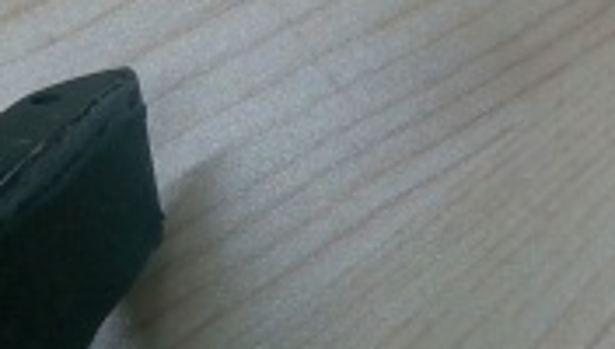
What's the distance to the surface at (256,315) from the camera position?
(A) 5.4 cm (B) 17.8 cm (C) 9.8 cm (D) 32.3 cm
C
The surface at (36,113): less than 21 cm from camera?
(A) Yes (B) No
A
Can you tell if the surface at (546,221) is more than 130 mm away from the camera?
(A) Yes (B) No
B
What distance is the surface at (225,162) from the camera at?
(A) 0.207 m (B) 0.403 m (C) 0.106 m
C
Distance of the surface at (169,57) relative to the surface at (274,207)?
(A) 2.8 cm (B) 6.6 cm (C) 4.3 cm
A
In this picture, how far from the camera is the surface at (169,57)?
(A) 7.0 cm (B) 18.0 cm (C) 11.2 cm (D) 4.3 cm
C
